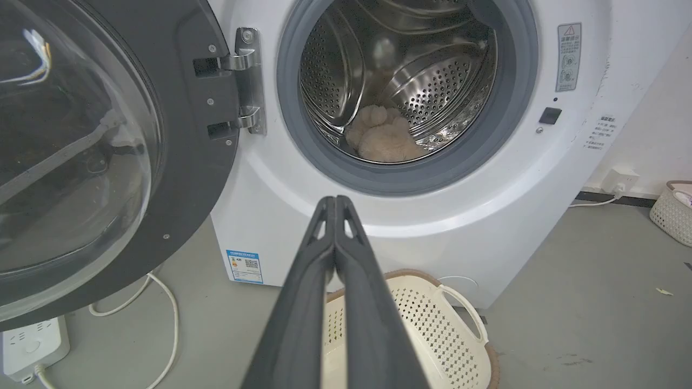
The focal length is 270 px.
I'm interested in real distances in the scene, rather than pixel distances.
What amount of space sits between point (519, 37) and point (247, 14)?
32.4cm

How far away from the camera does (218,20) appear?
0.988 feet

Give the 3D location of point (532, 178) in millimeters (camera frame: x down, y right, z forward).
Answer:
(-15, 294, 393)

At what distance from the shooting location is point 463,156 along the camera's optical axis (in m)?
0.412

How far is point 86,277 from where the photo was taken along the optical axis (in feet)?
0.792

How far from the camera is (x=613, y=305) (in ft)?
2.143

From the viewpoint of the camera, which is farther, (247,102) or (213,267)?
(213,267)

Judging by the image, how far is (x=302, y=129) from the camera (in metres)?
0.394

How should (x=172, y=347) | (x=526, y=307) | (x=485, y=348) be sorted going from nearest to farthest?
(x=485, y=348), (x=172, y=347), (x=526, y=307)

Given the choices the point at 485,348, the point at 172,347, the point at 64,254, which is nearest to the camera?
the point at 64,254

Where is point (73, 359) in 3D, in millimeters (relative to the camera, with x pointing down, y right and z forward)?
(334, -515, 485)

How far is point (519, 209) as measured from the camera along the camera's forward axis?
1.374 feet

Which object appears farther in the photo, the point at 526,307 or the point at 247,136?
the point at 526,307

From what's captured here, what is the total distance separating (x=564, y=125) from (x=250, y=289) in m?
0.680

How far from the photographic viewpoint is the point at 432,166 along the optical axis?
1.477 feet

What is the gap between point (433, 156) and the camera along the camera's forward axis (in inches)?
18.43

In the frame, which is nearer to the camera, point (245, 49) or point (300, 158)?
point (245, 49)

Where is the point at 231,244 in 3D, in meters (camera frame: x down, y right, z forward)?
(0.114, -0.218, 0.534)

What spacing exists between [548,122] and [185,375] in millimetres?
739

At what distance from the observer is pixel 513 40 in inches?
11.85

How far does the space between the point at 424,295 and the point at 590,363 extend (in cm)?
41.6

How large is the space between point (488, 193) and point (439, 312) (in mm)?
254

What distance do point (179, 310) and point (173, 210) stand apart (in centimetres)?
36.8
